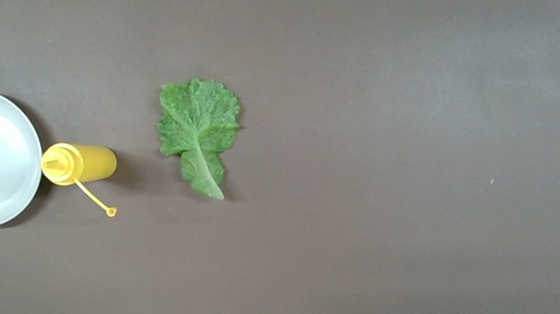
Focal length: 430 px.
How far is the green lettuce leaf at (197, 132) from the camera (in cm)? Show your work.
Real size ≈ 15.2 cm
Edge pixels: (193, 188), (202, 79)
Size in the image = sqrt((202 - 193)^2 + (188 - 79)^2) = 109 px
Depth = focal length * real size / size in the image = 430 * 15.2 / 109 = 60.0 cm
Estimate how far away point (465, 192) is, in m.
0.600
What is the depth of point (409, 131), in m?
0.597
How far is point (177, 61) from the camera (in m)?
0.606
